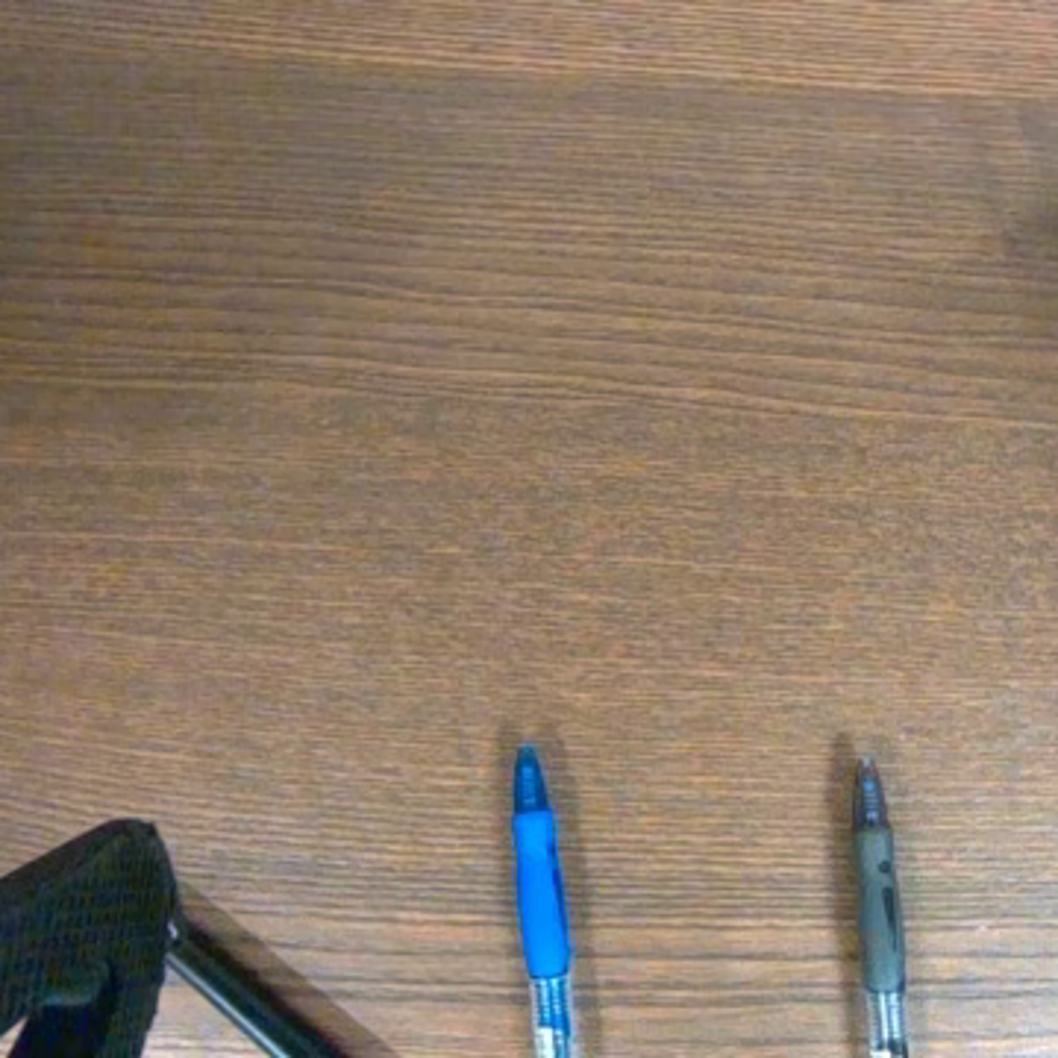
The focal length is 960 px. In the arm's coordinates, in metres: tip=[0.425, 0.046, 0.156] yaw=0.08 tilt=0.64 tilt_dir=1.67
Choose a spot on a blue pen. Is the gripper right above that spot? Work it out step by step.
Blue pen: at (539, 862)
Spot straight below the gripper: (654, 768)
Gap right in the picture: about -0.030 m
Gap up in the picture: about -0.023 m
Picture right, in the arm's axes = (cos(yaw), sin(yaw)) = (cos(0.08), sin(0.08)) = (0.997, 0.080)
Picture up, in the arm's axes = (-sin(yaw), cos(yaw)) = (-0.080, 0.997)
Move = gap right * picture right + gap up * picture up = -0.030 * (0.997, 0.080) + (-0.023) * (-0.080, 0.997) = (-0.028, -0.025) m
Target = tip + move = (0.425, 0.046) + (-0.028, -0.025) = (0.397, 0.021) m
Distance to move = sqrt((-0.028)^2 + (-0.025)^2) = 0.038 m
Lined up (within 0.02 m)? 0.038 >= 0.02, so no
